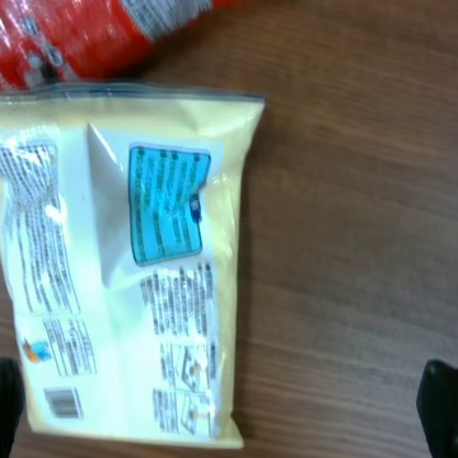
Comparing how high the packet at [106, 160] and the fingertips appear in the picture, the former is higher.
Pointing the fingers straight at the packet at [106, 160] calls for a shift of 4.7 cm to the left and 2.6 cm up.
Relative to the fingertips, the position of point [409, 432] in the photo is lower.
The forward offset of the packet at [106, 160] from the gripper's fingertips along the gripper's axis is 9.2 cm.
